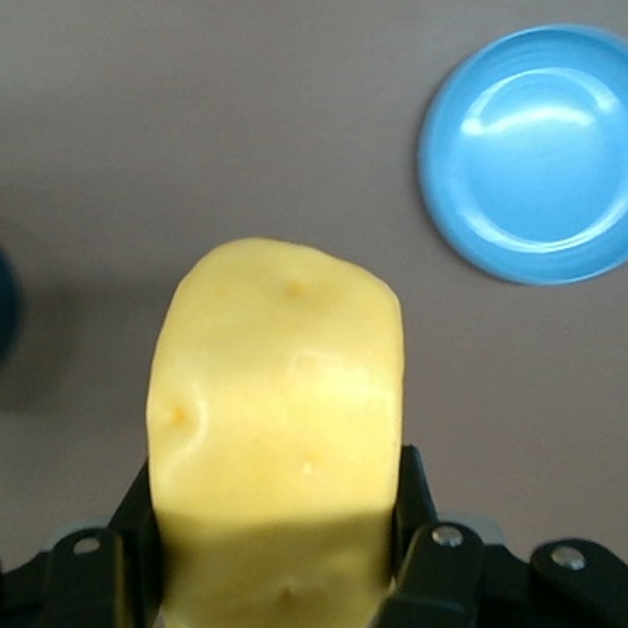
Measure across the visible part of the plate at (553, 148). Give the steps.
True span ≈ 19.7 cm
Opposite edges: (554, 26), (554, 283)
Span in pixels = 283 - 26 = 257 px
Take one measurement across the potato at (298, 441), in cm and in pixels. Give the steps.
True span ≈ 5.0 cm
Opposite edges: (149, 441), (399, 441)
Span in pixels = 399 - 149 = 250 px
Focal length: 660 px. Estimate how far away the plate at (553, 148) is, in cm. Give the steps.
Distance = focal length * true span / span in pixels = 660 * 19.7 / 257 = 50.6 cm
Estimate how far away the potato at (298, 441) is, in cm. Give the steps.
Distance = focal length * true span / span in pixels = 660 * 5.0 / 250 = 13.2 cm
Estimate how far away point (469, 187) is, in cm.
52.2
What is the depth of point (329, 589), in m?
0.13
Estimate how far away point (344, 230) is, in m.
0.54
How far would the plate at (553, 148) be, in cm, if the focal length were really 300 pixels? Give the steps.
Distance = focal length * true span / span in pixels = 300 * 19.7 / 257 = 23.0 cm
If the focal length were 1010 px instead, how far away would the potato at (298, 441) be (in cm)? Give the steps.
Distance = focal length * true span / span in pixels = 1010 * 5.0 / 250 = 20.2 cm
